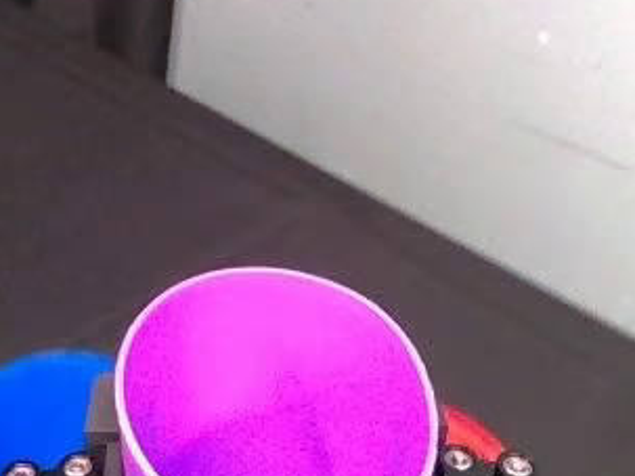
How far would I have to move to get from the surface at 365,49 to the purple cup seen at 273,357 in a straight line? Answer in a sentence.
A string stretched from the surface at 365,49 to the purple cup seen at 273,357 would measure 72.8cm.
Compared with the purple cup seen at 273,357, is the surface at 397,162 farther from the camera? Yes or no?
Yes.
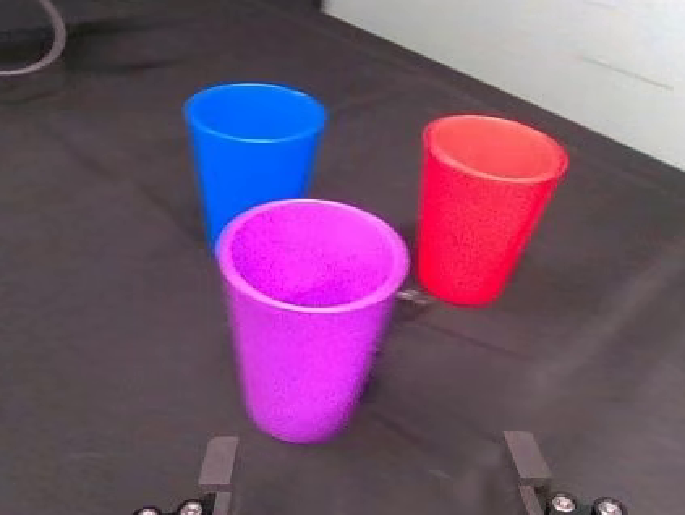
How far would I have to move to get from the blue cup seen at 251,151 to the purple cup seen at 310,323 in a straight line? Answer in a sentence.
A string stretched from the blue cup seen at 251,151 to the purple cup seen at 310,323 would measure 11.0cm.
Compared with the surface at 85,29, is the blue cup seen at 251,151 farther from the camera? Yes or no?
No.
